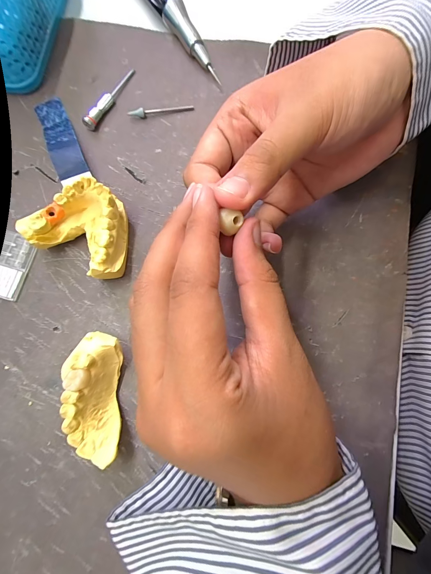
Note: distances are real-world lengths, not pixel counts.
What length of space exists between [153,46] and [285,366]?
263 mm

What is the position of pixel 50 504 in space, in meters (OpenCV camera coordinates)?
(-0.098, 0.129, 0.161)

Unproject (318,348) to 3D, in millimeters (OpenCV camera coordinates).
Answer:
(68, 41, 179)

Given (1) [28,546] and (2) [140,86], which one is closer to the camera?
(1) [28,546]

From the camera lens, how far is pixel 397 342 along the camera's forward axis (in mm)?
180

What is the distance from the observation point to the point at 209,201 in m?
0.101

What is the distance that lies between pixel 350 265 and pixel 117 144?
7.50 inches

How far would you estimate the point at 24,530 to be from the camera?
0.159m

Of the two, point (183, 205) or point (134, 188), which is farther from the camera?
point (134, 188)

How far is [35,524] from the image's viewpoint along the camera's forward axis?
0.159 m

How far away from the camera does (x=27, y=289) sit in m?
0.183

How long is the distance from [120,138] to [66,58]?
0.085 meters

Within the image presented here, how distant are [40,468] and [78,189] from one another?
172mm

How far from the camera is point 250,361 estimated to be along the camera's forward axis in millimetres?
101

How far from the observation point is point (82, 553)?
158 millimetres

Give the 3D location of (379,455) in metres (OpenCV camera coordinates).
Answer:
(0.102, 0.105, 0.170)

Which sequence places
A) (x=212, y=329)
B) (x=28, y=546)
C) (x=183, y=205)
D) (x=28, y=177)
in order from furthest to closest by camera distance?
(x=28, y=177) > (x=28, y=546) > (x=183, y=205) > (x=212, y=329)

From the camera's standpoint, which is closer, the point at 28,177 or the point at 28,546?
the point at 28,546

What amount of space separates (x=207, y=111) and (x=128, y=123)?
2.41 inches

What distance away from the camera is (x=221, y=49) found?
0.708 feet

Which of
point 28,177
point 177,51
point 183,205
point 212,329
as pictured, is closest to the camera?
point 212,329

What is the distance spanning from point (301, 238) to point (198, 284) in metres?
0.129

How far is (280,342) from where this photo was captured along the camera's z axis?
102 millimetres
